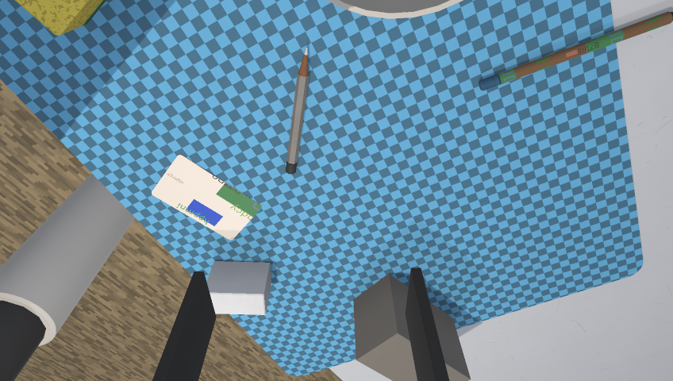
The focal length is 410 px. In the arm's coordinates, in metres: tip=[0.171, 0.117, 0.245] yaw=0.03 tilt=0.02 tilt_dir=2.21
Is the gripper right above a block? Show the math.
Block: at (240, 287)
Going straight down, the gripper lands at: (324, 89)
Gap right in the image ≈ -0.084 m
Gap up in the image ≈ -0.179 m
Image right, in the arm's axes = (cos(yaw), sin(yaw)) = (cos(0.03), sin(0.03)) = (1.000, 0.030)
Image up, in the arm's axes = (-sin(yaw), cos(yaw)) = (-0.030, 1.000)
Move = gap right × image right + gap up × image up = -0.084 × (1.000, 0.030) + (-0.179) × (-0.030, 1.000) = (-0.079, -0.182) m
Target = tip + move = (0.171, 0.117) + (-0.079, -0.182) = (0.092, -0.065) m
Length of the move = √((-0.079)² + (-0.182)²) = 0.198 m
Lined up (within 0.02 m)? 0.198 ≥ 0.02, so no
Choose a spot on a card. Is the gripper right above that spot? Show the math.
Card: at (205, 198)
Going straight down, the gripper lands at: (324, 89)
Gap right in the image ≈ -0.111 m
Gap up in the image ≈ -0.100 m
Image right, in the arm's axes = (cos(yaw), sin(yaw)) = (cos(0.03), sin(0.03)) = (1.000, 0.030)
Image up, in the arm's axes = (-sin(yaw), cos(yaw)) = (-0.030, 1.000)
Move = gap right × image right + gap up × image up = -0.111 × (1.000, 0.030) + (-0.100) × (-0.030, 1.000) = (-0.108, -0.103) m
Target = tip + move = (0.171, 0.117) + (-0.108, -0.103) = (0.063, 0.014) m
Length of the move = √((-0.108)² + (-0.103)²) = 0.149 m
Lined up (within 0.02 m)? 0.149 ≥ 0.02, so no
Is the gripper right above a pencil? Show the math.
Pencil: at (298, 115)
Going straight down, the gripper lands at: (324, 89)
Gap right in the image ≈ -0.021 m
Gap up in the image ≈ -0.017 m
Image right, in the arm's axes = (cos(yaw), sin(yaw)) = (cos(0.03), sin(0.03)) = (1.000, 0.030)
Image up, in the arm's axes = (-sin(yaw), cos(yaw)) = (-0.030, 1.000)
Move = gap right × image right + gap up × image up = -0.021 × (1.000, 0.030) + (-0.017) × (-0.030, 1.000) = (-0.020, -0.018) m
Target = tip + move = (0.171, 0.117) + (-0.020, -0.018) = (0.151, 0.099) m
Length of the move = √((-0.020)² + (-0.018)²) = 0.027 m
Lined up (within 0.02 m)? 0.027 ≥ 0.02, so no
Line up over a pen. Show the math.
Pen: at (577, 50)
Going straight down, the gripper lands at: (324, 89)
Gap right in the image ≈ 0.183 m
Gap up in the image ≈ 0.029 m
Image right, in the arm's axes = (cos(yaw), sin(yaw)) = (cos(0.03), sin(0.03)) = (1.000, 0.030)
Image up, in the arm's axes = (-sin(yaw), cos(yaw)) = (-0.030, 1.000)
Move = gap right × image right + gap up × image up = 0.183 × (1.000, 0.030) + 0.029 × (-0.030, 1.000) = (0.182, 0.034) m
Target = tip + move = (0.171, 0.117) + (0.182, 0.034) = (0.353, 0.151) m
Length of the move = √(0.182² + 0.034²) = 0.185 m
Lined up before the move (within 0.02 m)? 0.185 ≥ 0.02, so no
